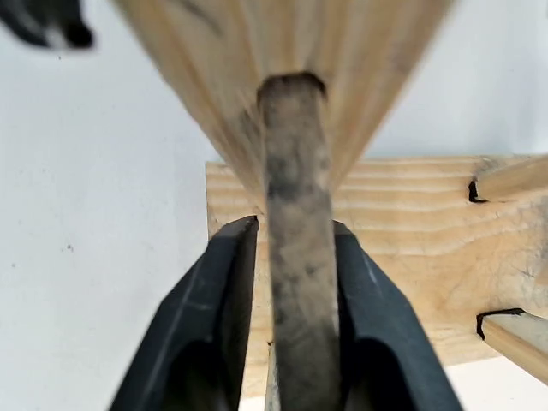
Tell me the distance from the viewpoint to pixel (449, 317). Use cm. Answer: Roughly 16.6 cm.
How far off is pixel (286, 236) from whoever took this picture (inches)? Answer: Roughly 2.3 in.
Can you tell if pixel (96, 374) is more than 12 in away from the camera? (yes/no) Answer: No.
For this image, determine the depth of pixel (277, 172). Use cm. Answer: Roughly 6.1 cm.
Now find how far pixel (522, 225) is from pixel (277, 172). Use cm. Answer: Roughly 19.5 cm.
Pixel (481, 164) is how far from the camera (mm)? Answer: Roughly 169 mm.
